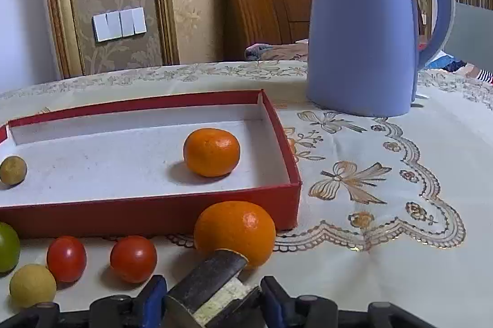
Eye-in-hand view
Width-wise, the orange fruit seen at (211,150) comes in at 4.4 cm.
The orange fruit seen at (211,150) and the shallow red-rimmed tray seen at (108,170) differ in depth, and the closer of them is the orange fruit.
